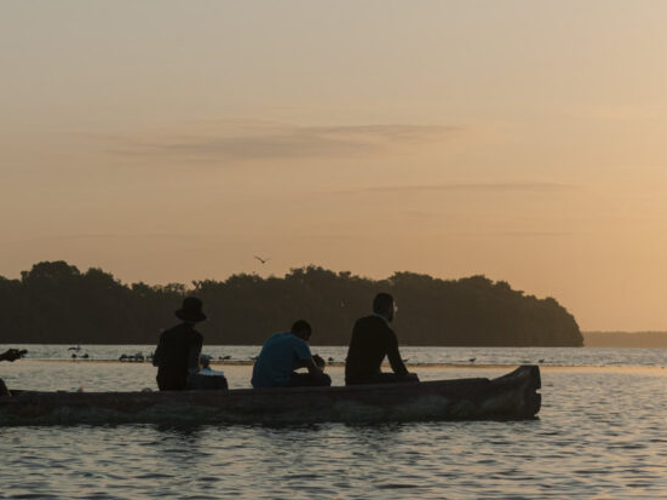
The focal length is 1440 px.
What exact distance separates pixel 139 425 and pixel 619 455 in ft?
27.8

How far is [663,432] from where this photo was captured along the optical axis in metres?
28.4

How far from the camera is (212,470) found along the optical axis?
17.8m

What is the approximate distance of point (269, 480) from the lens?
16677 mm

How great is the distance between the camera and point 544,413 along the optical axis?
35540mm

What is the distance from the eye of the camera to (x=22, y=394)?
81.2 feet

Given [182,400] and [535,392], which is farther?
[535,392]

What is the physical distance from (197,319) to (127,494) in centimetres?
984

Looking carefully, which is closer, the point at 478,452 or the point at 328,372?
the point at 478,452

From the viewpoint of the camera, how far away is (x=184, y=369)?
25478mm

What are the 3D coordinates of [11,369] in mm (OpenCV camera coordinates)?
(-17344, 6449, 76639)

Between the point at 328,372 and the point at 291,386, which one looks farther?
the point at 328,372

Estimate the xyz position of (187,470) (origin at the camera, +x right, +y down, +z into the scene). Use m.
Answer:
(-1.82, 2.75, 17.82)

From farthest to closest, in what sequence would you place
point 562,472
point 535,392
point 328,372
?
point 328,372
point 535,392
point 562,472

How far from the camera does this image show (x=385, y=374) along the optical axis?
27.4 metres

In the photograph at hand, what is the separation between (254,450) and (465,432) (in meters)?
6.11

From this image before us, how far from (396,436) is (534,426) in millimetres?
5607

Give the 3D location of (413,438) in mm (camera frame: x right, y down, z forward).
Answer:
(1297, 3077, 23511)

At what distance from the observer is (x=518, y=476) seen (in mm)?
17822

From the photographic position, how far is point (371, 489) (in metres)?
15.8

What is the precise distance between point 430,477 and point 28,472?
487 centimetres

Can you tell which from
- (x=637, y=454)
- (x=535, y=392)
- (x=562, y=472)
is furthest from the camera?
(x=535, y=392)

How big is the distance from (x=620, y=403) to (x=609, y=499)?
2785cm
